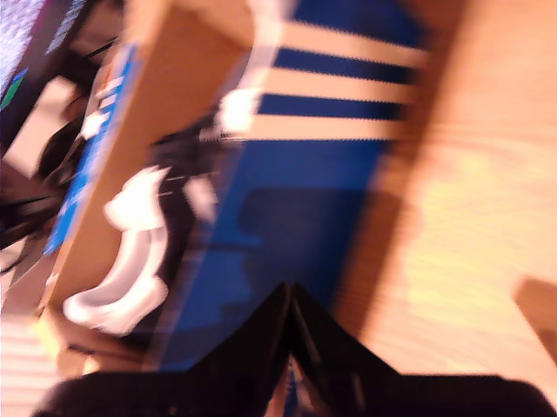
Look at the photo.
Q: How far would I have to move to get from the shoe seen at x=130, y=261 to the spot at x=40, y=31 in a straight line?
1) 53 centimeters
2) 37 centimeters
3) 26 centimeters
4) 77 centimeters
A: 1)
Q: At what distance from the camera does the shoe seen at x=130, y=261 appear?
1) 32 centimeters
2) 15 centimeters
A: 1)
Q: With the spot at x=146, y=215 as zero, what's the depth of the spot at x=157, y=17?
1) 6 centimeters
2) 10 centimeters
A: 1)
